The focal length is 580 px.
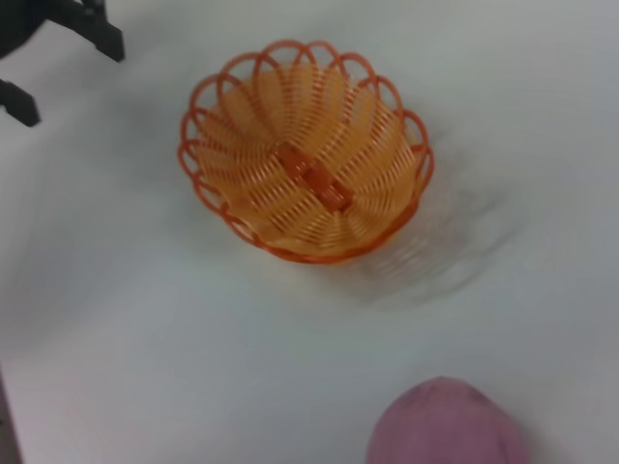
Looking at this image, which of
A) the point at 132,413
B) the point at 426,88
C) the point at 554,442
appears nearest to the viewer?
the point at 554,442

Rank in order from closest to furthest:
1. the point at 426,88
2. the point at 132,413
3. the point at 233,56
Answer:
the point at 132,413
the point at 426,88
the point at 233,56

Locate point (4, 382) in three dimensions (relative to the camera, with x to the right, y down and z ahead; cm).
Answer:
(-19.2, 9.2, 36.4)

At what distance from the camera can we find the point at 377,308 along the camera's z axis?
1.040 ft

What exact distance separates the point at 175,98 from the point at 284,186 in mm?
150

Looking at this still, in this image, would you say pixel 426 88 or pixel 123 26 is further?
pixel 123 26

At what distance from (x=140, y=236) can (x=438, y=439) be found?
251mm

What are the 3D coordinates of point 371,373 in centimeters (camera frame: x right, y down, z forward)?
(2.8, 7.1, 29.9)

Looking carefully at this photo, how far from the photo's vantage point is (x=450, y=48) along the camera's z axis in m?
0.406

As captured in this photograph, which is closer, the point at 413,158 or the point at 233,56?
the point at 413,158

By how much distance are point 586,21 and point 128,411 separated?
0.370 m

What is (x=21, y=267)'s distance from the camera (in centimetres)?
41.3

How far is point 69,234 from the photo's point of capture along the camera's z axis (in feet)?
1.371

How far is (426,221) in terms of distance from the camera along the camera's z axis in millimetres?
337

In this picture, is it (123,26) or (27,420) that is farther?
(123,26)

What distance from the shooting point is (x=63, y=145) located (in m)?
0.475

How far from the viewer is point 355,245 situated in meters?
0.327

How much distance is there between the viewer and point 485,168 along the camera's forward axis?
13.58 inches

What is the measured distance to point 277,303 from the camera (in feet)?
1.107

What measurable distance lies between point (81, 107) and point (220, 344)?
273mm

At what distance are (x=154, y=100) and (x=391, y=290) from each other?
0.879 feet

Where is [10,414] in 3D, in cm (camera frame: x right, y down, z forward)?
(-18.1, 10.7, 35.0)

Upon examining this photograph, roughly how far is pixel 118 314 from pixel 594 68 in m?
0.330
